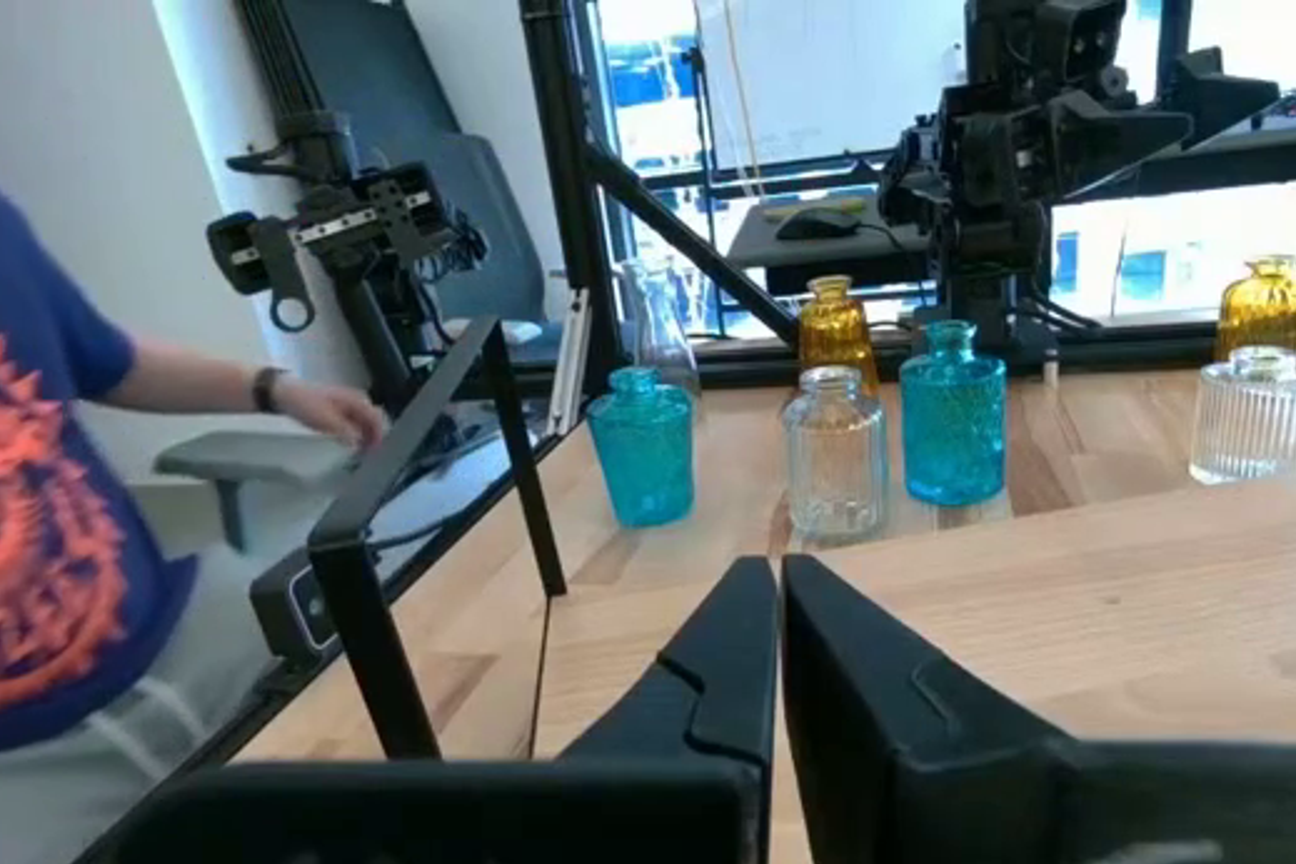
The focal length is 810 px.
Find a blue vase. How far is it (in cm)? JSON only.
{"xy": [950, 378], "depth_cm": 48.9}
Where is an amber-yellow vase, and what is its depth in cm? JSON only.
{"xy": [1272, 300], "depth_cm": 58.7}
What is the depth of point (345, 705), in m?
0.396
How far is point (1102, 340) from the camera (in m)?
0.741
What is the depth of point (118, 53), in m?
1.779
